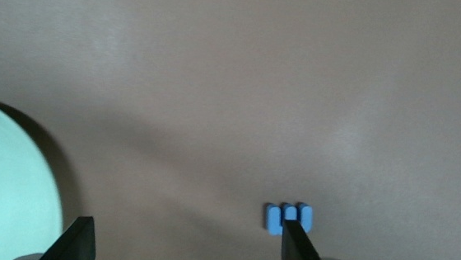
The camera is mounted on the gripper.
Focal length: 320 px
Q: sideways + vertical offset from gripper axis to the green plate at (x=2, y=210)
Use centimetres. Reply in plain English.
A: Aligning the claw with the green plate at (x=2, y=210) in gripper coordinates takes 15.2 cm to the left and 2.0 cm down.
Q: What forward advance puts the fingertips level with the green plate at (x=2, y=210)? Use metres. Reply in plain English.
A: Along the tool axis, the green plate at (x=2, y=210) sits beyond the tool tip by 0.082 m.
